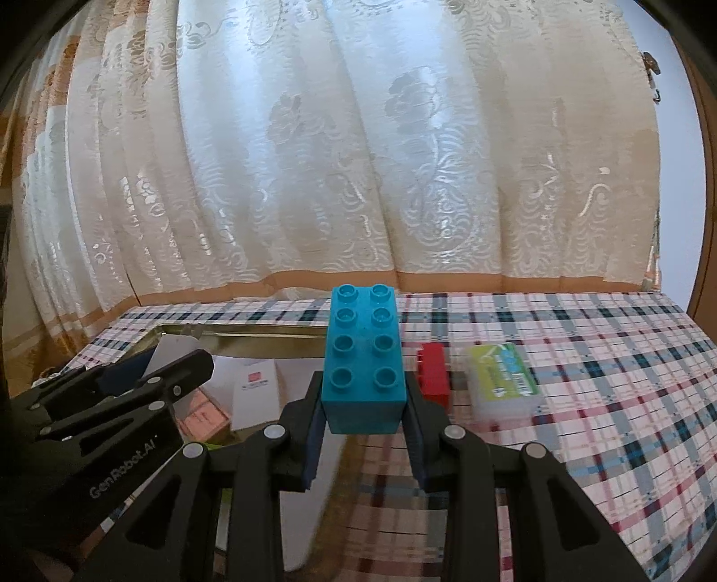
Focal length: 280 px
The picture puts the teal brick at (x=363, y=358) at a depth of 4.2 inches.
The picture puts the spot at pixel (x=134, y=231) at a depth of 15.8 inches.
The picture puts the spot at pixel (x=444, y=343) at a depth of 11.1 inches.
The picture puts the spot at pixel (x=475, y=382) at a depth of 7.7 inches.
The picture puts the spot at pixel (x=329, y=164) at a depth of 12.0 inches.
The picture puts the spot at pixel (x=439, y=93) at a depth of 9.2 inches.
